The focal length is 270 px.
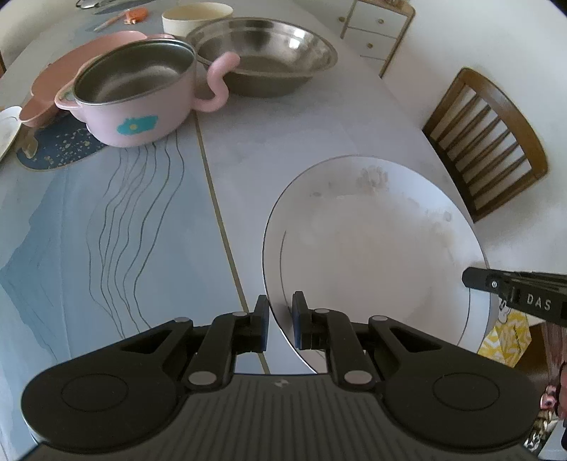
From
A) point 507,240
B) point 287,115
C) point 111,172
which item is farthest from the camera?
point 507,240

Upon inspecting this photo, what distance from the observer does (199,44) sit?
0.259m

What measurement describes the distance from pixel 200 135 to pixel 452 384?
269 millimetres

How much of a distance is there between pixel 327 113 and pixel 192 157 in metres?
0.169

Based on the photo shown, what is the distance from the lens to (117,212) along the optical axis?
194 mm

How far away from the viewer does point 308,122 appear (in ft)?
0.909

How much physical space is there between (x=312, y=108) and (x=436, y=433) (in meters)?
0.320

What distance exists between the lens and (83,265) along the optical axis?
0.170 m

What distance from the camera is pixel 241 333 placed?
0.094m

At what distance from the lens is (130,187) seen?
0.674 feet

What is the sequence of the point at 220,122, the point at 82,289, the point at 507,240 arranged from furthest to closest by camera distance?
1. the point at 507,240
2. the point at 220,122
3. the point at 82,289

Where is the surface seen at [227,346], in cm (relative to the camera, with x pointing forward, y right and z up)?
(7.4, -1.6, -3.3)

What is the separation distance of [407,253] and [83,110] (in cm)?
30.1

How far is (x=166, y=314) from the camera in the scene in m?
0.171

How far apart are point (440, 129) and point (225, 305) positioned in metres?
1.032

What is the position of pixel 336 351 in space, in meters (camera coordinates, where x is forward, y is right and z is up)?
(0.072, 0.017, -0.034)

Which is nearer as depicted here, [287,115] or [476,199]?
[287,115]

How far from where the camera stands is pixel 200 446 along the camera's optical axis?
37 mm

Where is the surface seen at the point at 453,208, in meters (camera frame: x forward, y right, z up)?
(0.205, 0.158, 0.026)

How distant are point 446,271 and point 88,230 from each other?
0.313m

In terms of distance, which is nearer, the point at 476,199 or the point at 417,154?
the point at 417,154

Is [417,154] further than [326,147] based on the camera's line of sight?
Yes

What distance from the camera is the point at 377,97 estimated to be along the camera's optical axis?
1.103 feet
